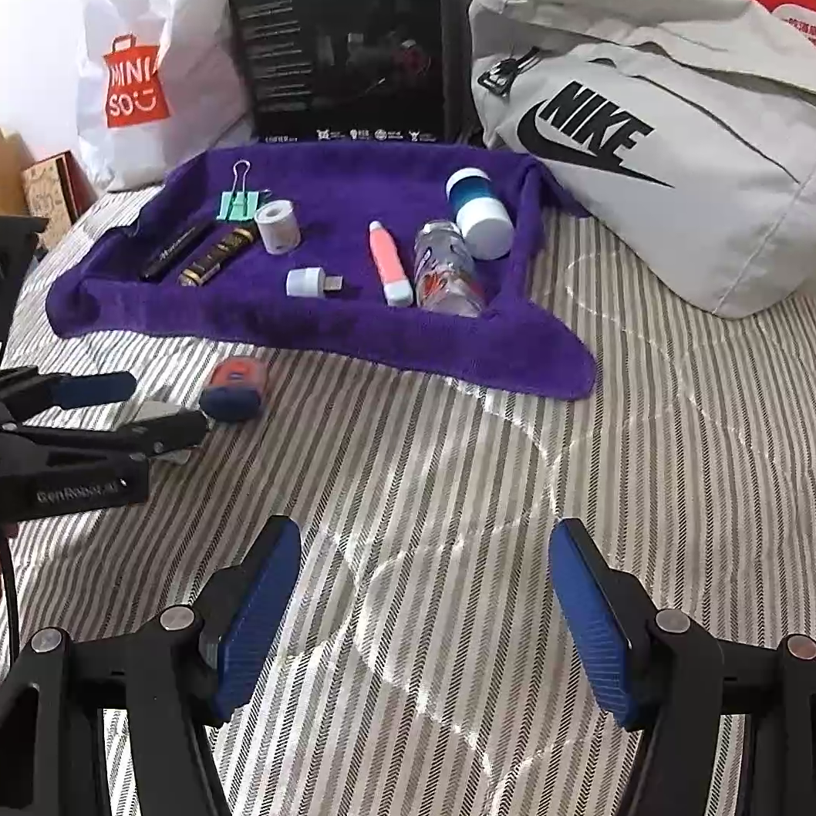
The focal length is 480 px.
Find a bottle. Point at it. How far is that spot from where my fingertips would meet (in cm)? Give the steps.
Where the fingertips would meet: at (429, 534), depth ~ 12.9 cm
Bottle: at (447, 288), depth ~ 24.2 cm
Ahead = object depth - fingertip depth = 24.2 - 12.9 = 11.3 cm
Right of the fingertips ~ 1.0 cm
Down from the fingertips ~ -9.7 cm
Straight-line distance = sqrt(ahead**2 + right**2 + down**2) = sqrt(11.3**2 + 1.0**2 + (-9.7)**2) = 14.9 cm
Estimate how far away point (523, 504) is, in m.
0.22
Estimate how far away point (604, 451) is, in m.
0.23
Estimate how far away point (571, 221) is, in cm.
34.5
